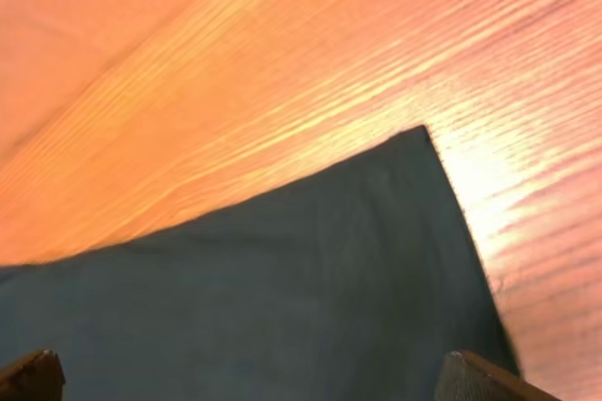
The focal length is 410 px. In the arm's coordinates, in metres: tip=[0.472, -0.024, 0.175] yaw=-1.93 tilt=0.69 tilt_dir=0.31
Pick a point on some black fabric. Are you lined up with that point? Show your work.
Black fabric: at (254, 329)
Where the gripper would land if lowered vertically: (380, 301)
Gap right in the picture ≈ -0.090 m
Gap up in the picture ≈ -0.025 m
Picture right, in the arm's axes = (cos(yaw), sin(yaw)) = (cos(-1.93), sin(-1.93)) = (-0.352, -0.936)
Picture up, in the arm's axes = (-sin(yaw), cos(yaw)) = (0.936, -0.352)
Move = gap right × picture right + gap up × picture up = -0.090 × (-0.352, -0.936) + (-0.025) × (0.936, -0.352) = (0.008, 0.093) m
Target = tip + move = (0.472, -0.024) + (0.008, 0.093) = (0.480, 0.069) m
Length of the move = √(0.008² + 0.093²) = 0.093 m
Lined up (within 0.02 m)? 0.093 ≥ 0.02, so no
